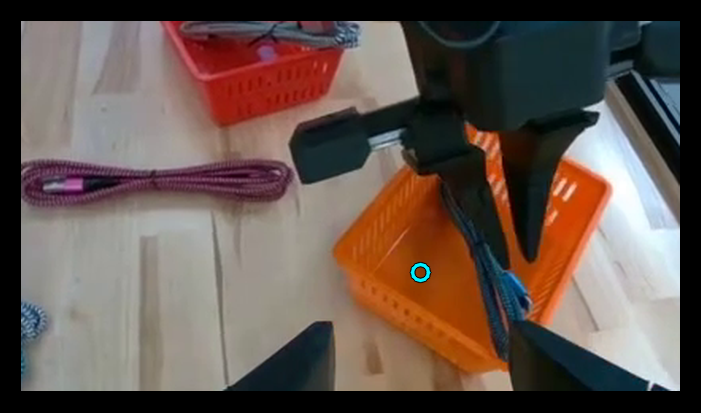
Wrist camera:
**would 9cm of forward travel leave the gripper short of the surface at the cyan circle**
Yes.

